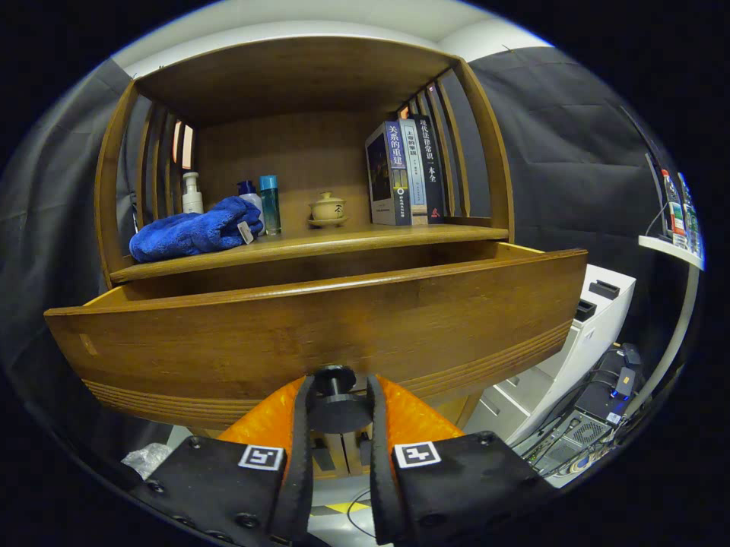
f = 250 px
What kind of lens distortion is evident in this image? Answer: Strong fisheye distortion with dark corners.
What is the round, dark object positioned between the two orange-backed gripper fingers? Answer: It is the knob of a wooden drawer.
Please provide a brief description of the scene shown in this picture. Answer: A gripper with orange and black fingers is at the front of an open drawer in a wooden cabinet, whose shelf holds books, bottles, a lidded bowl and a blue cloth.
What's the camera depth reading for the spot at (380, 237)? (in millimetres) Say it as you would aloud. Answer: two hundred eighty-two millimetres
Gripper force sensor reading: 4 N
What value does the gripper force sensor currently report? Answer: 4 N
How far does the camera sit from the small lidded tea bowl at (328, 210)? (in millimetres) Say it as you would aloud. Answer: five hundred thirty-three millimetres
